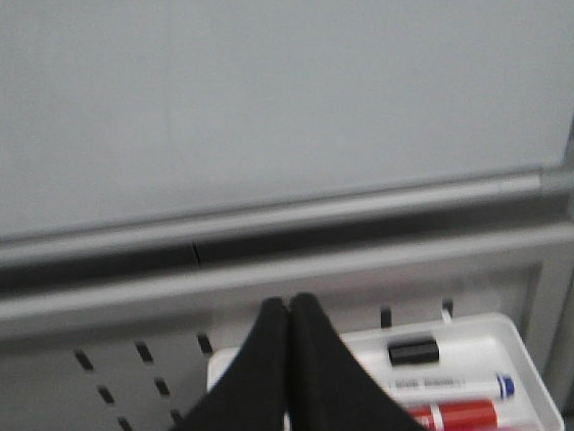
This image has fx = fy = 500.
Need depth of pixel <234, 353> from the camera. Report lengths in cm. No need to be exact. 37cm
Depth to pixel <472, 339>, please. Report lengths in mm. 370mm
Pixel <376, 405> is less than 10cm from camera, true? Yes
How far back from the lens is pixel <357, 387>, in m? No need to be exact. 0.08m
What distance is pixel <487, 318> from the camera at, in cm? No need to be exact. 36cm
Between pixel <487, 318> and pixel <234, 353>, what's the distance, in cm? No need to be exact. 18cm
